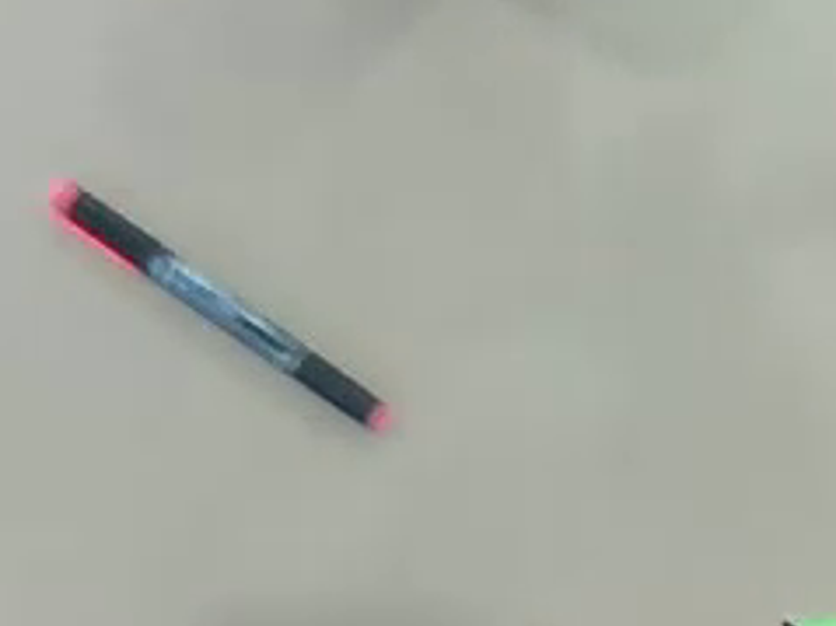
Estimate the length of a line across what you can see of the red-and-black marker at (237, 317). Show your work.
Physical span ≈ 13.7 cm
Opposite edges: (49, 190), (385, 417)
Span in the image = √((385 − 49)² + (417 − 190)²) = 405 px
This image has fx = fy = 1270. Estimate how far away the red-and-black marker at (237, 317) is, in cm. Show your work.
Distance = focal length × physical span / span in the image = 1270 × 13.7 / 405 = 43.0 cm
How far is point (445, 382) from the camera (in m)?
0.410
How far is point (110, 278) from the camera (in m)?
0.416
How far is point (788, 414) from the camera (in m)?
0.409
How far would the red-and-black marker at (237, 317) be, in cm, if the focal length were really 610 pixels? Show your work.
Distance = focal length × physical span / span in the image = 610 × 13.7 / 405 = 20.6 cm
